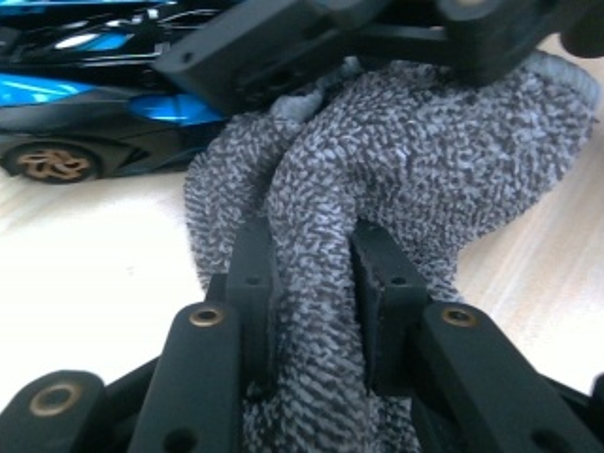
lens-to-surface at [242, 185] distance (cm) = 9.0
greater camera distance (the surface at [429, 123], the surface at [531, 276]) = surface at [531, 276]
the surface at [550, 333] depth (from camera) (cm) = 14.0
depth at the surface at [404, 121] (cm) = 7.7
the surface at [133, 261] camera depth (cm) = 11.5
the surface at [136, 357] z distance from camera (cm) = 10.7
